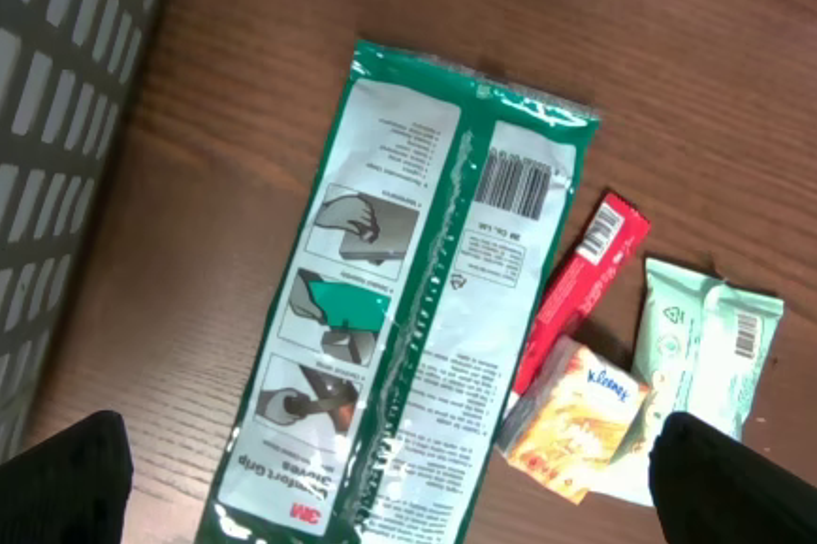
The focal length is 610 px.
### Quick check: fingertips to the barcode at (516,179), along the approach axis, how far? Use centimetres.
The barcode at (516,179): 23.6 centimetres.

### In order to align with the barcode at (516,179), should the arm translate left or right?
Right, no doubt.

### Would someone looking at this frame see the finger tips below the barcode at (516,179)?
Yes.

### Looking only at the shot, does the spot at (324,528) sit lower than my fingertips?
Yes.

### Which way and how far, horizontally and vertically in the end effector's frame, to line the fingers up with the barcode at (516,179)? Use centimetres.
To line the gripper up with the barcode at (516,179) in its own frame, it should move 6.9 centimetres to the right and 4.9 centimetres down.

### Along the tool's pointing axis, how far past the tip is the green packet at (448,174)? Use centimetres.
Looks like 23.5 centimetres.

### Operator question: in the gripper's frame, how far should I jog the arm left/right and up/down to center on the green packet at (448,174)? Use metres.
You'd move 0.032 metres to the right and 0.045 metres down.

